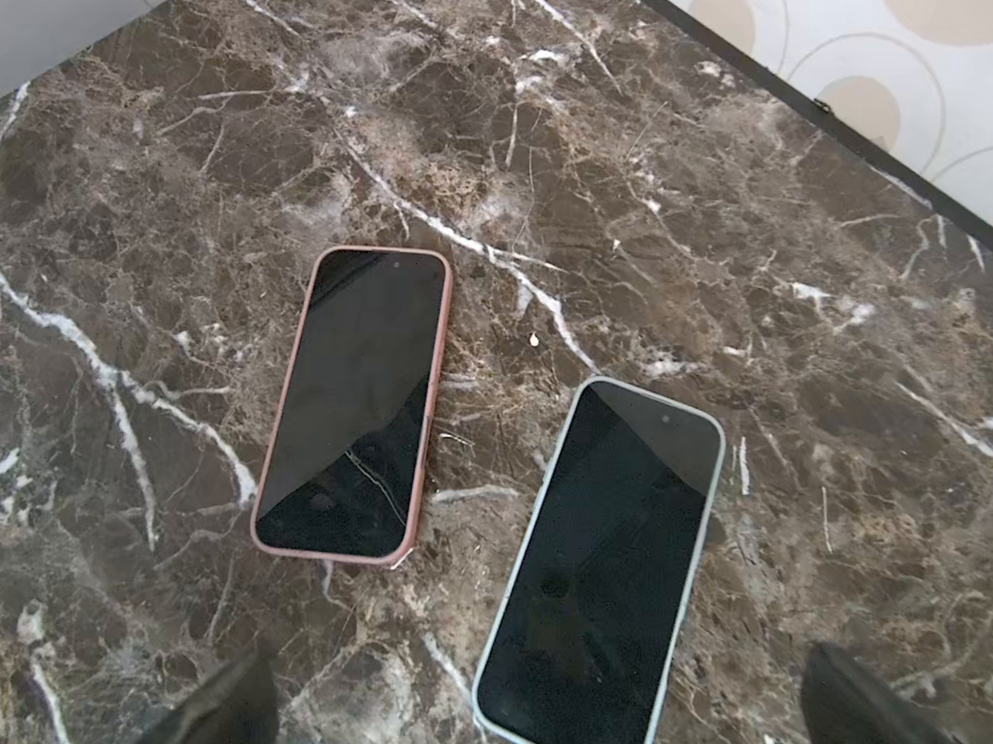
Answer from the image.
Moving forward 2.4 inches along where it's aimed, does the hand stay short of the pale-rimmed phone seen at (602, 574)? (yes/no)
yes
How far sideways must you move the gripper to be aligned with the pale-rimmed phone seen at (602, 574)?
right 1.2 inches
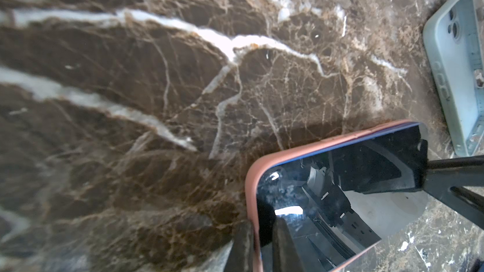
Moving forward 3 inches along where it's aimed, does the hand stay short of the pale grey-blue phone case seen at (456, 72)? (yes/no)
yes
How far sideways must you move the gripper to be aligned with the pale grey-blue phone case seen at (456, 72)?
right 8.0 inches
